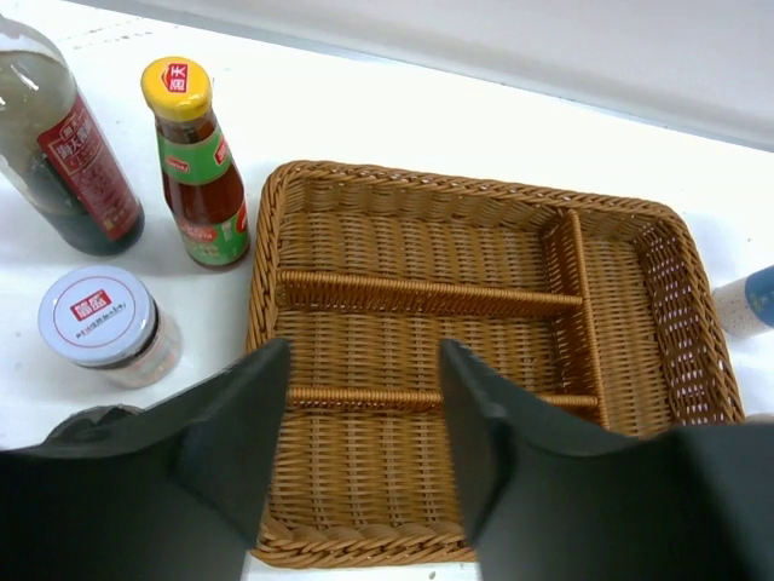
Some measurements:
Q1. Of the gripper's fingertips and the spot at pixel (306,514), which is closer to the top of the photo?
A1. The gripper's fingertips

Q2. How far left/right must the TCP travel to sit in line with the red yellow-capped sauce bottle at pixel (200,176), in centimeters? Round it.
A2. Left 10 centimeters

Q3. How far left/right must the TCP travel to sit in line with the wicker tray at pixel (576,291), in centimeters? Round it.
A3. Right 18 centimeters

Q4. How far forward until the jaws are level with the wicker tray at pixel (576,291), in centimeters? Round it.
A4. About 18 centimeters

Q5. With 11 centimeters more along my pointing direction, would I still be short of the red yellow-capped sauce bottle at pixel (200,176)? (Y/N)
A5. Y

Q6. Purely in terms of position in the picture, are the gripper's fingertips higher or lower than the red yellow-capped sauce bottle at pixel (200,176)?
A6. Lower

